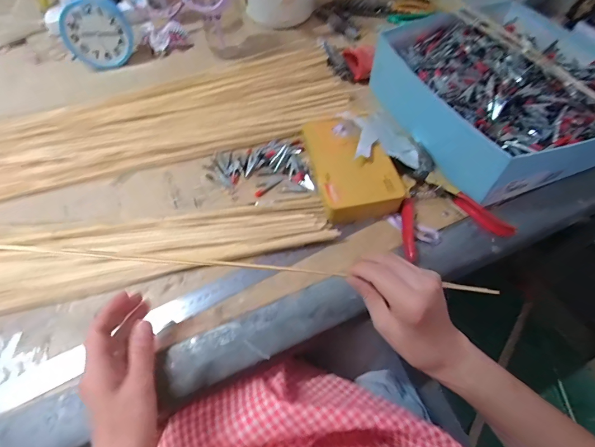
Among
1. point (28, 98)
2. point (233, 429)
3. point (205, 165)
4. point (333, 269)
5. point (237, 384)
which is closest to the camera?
point (233, 429)

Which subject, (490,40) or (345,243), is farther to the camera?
(490,40)

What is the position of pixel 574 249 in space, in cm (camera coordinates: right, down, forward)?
(76.0, 7.1, 90.5)

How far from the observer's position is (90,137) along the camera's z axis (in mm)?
516

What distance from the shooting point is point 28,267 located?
16.41 inches

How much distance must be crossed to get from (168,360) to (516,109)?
1.890 ft

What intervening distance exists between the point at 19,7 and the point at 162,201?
66.0cm

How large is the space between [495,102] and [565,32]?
0.21 m

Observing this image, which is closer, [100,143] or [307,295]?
[307,295]

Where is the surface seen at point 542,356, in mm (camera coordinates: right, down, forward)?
(755, 410, 1016)

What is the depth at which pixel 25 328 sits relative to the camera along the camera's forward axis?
38.3cm

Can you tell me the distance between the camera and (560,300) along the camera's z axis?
3.470 ft

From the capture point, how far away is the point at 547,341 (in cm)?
100.0

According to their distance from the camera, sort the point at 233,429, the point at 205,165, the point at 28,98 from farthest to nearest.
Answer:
the point at 28,98, the point at 205,165, the point at 233,429

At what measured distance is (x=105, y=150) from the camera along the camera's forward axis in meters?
0.51

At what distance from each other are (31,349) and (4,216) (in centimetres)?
21.5

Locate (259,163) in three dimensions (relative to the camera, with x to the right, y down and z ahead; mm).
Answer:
(-58, -91, 492)

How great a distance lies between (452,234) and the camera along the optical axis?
0.43 metres

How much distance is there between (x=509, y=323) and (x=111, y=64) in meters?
1.29

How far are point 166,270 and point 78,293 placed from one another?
0.356 ft

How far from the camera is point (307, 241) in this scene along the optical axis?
41.7 cm

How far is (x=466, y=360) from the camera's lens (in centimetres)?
30.5

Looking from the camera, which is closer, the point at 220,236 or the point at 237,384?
the point at 237,384
